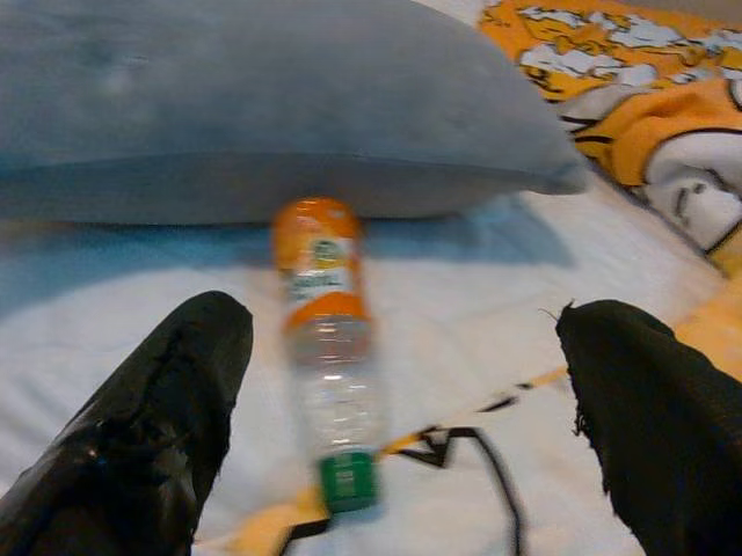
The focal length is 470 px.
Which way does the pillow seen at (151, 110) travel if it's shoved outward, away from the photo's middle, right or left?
left
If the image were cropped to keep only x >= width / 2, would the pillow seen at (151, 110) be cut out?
yes
